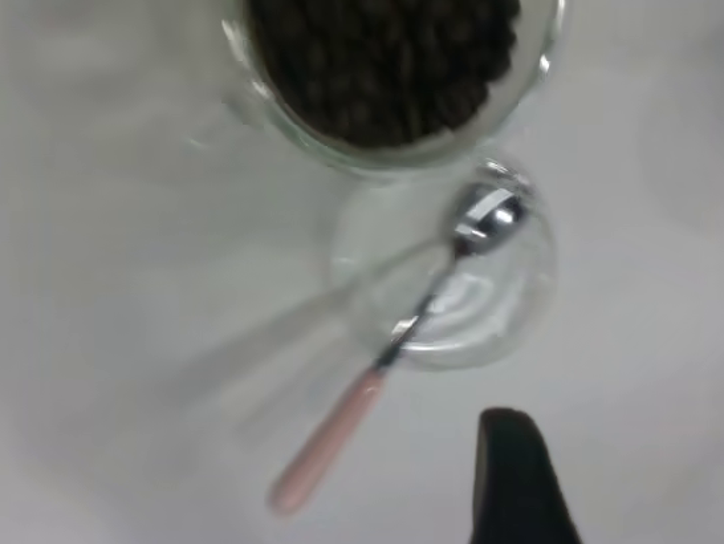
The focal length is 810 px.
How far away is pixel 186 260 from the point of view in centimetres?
30.1

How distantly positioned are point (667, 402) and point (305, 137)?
239 mm

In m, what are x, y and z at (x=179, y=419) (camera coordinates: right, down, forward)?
(-0.072, 0.059, 0.322)

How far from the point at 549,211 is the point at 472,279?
4.1 cm

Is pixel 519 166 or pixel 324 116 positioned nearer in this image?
pixel 324 116

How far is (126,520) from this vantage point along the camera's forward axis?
0.33 metres

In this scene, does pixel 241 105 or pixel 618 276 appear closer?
pixel 241 105

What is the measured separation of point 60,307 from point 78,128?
0.216 ft

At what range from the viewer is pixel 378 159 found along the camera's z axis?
0.755 feet

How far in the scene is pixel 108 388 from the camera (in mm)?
311

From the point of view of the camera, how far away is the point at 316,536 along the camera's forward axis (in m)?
0.36

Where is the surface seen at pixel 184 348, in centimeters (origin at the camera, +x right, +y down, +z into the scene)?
(-6.8, 2.9, 31.2)

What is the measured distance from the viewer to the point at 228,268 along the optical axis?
0.30 m

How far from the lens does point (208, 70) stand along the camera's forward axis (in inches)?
11.00

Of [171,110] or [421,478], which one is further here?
[421,478]

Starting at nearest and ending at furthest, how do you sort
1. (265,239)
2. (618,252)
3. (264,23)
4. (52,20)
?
(264,23), (52,20), (265,239), (618,252)

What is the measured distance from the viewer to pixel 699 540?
410 millimetres

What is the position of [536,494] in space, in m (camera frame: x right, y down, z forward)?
(0.021, 0.026, 0.097)

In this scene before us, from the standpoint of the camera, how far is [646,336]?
36.2cm

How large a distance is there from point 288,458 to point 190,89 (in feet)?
0.51

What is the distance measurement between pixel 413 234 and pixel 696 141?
0.12 meters

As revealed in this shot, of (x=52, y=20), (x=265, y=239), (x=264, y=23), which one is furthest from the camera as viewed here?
(x=265, y=239)

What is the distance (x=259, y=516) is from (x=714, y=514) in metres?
0.23
